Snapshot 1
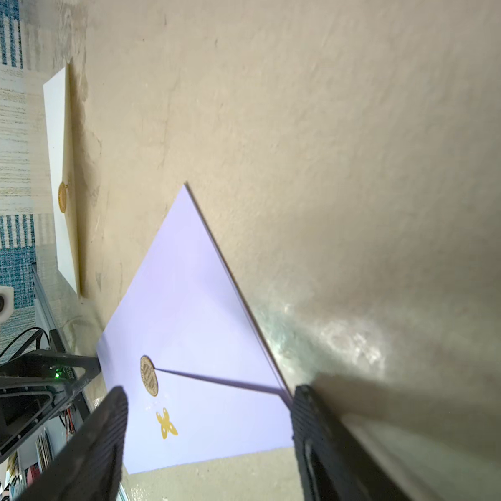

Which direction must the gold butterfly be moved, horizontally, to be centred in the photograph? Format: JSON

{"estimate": "right"}

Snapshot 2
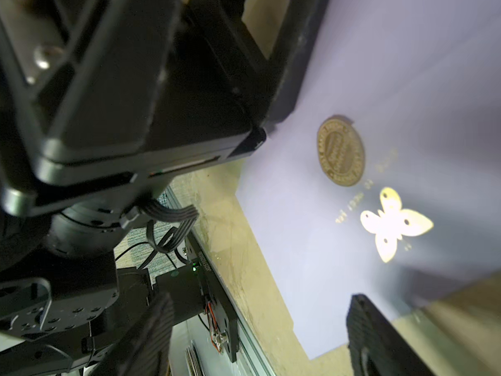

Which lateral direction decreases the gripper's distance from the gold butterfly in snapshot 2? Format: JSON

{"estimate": "right"}

